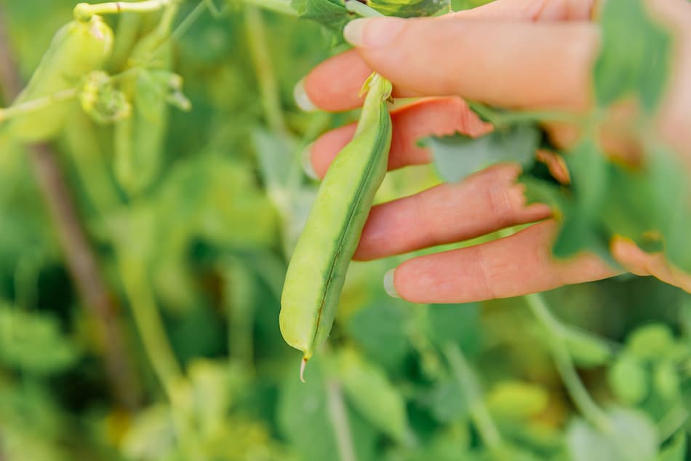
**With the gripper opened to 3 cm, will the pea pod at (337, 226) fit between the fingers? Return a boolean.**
true

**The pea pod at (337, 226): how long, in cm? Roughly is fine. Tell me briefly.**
My estimate is 8 cm.

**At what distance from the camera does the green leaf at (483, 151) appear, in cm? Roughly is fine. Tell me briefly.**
Estimated at 23 cm.

